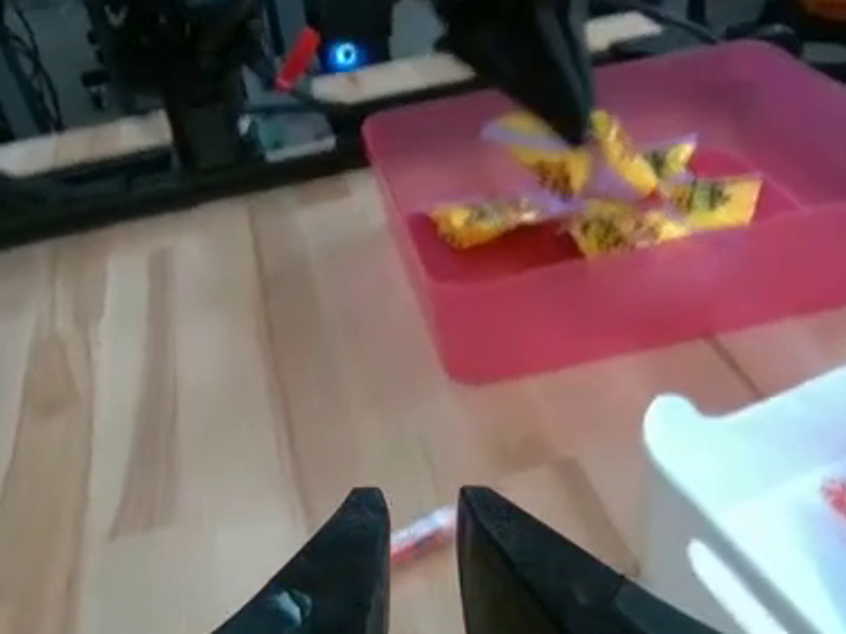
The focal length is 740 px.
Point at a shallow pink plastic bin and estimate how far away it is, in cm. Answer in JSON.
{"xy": [535, 307], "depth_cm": 32.6}
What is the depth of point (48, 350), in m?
0.426
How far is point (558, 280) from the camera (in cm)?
31.6
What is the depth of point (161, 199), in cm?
51.5
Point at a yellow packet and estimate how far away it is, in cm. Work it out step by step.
Position in the image: (716, 201)
Opposite edges: (673, 205), (757, 201)
Apparent span = √((757 − 673)² + (205 − 201)²) = 84 px
Physical span ≈ 4.7 cm
Distance from the camera = focal length × physical span / apparent span = 740 × 4.7 / 84 = 41.4 cm
